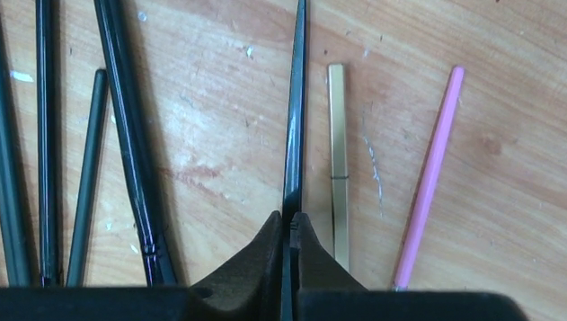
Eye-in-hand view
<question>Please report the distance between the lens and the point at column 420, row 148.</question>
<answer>0.139 m</answer>
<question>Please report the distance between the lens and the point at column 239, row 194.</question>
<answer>0.152 m</answer>
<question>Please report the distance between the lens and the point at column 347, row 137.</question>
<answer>0.140 m</answer>
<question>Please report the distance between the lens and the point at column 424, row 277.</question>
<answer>0.151 m</answer>
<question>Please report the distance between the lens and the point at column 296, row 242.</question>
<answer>0.110 m</answer>
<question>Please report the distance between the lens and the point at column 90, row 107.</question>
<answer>0.150 m</answer>
